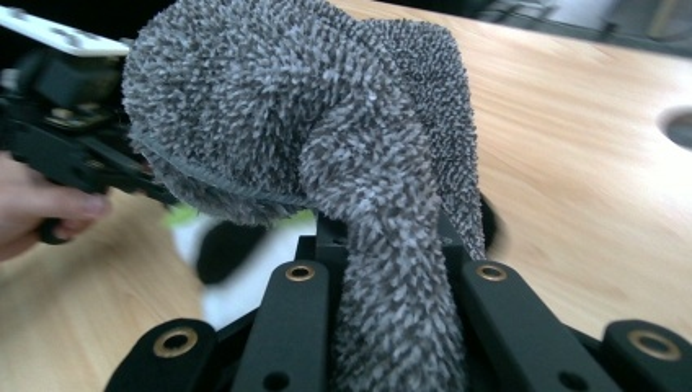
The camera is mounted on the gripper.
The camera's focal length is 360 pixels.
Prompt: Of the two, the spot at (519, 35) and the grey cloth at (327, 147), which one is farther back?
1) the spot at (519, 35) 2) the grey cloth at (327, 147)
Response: 1) the spot at (519, 35)

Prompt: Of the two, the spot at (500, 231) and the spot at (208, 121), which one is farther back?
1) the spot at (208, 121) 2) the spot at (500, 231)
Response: 2) the spot at (500, 231)

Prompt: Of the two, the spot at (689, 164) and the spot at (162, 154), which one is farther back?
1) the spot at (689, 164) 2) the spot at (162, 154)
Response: 1) the spot at (689, 164)

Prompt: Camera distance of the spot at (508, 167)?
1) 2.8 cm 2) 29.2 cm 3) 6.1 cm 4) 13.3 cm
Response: 2) 29.2 cm

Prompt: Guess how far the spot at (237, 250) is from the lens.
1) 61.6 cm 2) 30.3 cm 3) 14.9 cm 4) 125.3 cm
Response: 2) 30.3 cm

